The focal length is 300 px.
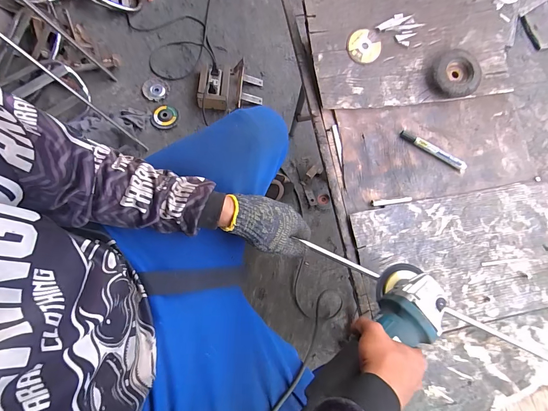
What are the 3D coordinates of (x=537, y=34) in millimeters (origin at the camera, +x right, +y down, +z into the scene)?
(912, -592, 1031)

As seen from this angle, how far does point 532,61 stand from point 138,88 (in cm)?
134.6

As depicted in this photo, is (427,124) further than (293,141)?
No

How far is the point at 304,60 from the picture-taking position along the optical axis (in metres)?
0.608

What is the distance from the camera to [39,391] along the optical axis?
0.676 ft

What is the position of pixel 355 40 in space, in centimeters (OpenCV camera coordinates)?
(16.0, -32.5, 58.7)

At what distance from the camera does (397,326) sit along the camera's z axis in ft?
1.243

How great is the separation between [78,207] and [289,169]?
70.6 centimetres

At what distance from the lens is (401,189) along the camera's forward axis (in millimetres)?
575

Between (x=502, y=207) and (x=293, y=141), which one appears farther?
(x=293, y=141)

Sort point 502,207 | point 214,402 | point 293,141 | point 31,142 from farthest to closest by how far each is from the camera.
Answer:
1. point 293,141
2. point 502,207
3. point 214,402
4. point 31,142

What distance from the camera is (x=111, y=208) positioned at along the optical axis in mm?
363

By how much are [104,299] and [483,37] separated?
795 mm

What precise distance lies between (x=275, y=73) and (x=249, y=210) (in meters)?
0.785

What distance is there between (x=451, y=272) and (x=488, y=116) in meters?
0.330

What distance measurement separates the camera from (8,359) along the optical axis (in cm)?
18.0

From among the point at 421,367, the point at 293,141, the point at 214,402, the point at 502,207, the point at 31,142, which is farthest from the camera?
the point at 293,141

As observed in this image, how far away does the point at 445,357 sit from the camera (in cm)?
50.8

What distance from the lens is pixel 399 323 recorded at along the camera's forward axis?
38.0 centimetres

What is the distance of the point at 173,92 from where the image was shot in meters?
1.000

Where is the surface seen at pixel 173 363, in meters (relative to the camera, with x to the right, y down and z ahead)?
(-0.131, 0.206, 0.388)

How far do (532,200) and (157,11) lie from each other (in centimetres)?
121.7

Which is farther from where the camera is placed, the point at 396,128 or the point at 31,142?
the point at 396,128
